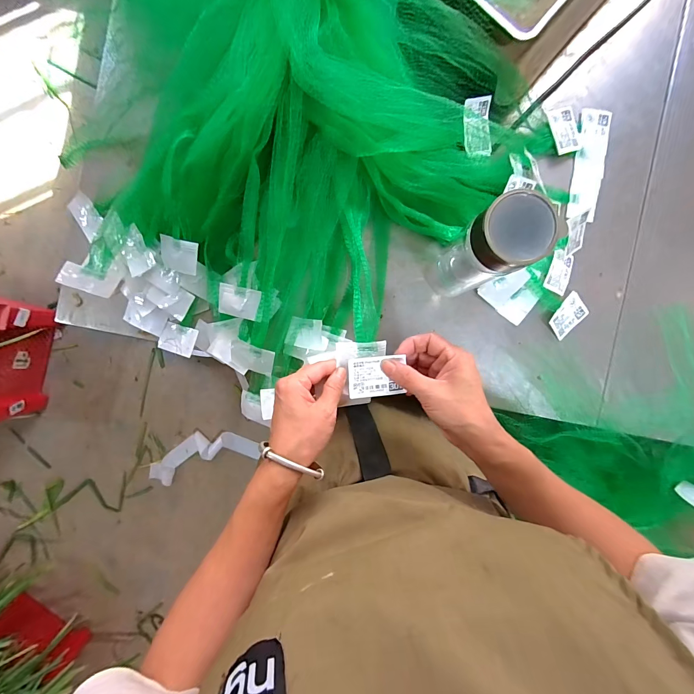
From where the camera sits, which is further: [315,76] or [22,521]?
[22,521]

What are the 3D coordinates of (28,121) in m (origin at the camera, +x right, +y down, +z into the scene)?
(-1.235, -0.880, 1.288)

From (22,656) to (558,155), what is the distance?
184.2 centimetres

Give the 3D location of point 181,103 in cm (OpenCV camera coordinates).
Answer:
(-18.4, -27.2, 36.8)

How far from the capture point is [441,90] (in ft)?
1.246

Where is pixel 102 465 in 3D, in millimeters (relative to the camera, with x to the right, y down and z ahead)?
(-934, 454, 1275)

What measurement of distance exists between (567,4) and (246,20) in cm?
36.3

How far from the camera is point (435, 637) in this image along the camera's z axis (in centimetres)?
16.8

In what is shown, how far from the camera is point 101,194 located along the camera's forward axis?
18.03 inches

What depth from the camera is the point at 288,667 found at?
0.169 metres

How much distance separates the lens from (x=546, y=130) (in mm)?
459

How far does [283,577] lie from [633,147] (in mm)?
686

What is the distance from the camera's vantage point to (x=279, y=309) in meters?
0.446

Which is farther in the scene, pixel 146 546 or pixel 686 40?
pixel 146 546

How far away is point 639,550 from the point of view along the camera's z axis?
11.02 inches

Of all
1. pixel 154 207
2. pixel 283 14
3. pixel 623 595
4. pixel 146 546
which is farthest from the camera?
pixel 146 546

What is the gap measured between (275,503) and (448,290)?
34.8 cm

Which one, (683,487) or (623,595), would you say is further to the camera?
(683,487)

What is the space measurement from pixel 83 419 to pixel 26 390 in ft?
0.674

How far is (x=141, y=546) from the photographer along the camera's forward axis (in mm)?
1274

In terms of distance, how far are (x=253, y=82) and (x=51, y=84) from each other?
5.288 feet

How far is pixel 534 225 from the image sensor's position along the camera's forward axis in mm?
279

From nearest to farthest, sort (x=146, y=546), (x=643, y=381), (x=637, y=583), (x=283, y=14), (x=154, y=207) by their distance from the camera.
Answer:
(x=637, y=583) → (x=283, y=14) → (x=154, y=207) → (x=643, y=381) → (x=146, y=546)
